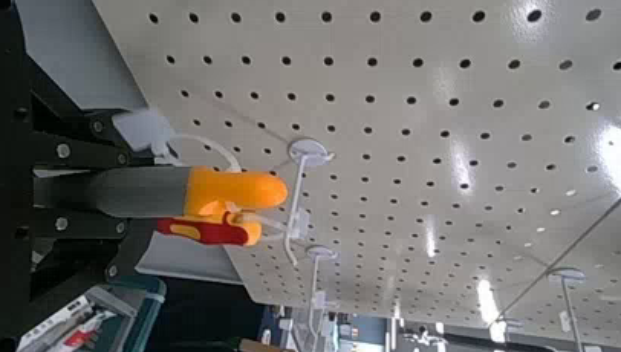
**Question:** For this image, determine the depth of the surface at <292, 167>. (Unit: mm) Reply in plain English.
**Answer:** It's 308 mm away.

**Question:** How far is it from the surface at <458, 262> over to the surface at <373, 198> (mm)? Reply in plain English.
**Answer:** Best guess: 153 mm.

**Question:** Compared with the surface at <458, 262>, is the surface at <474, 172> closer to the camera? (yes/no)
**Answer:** Yes

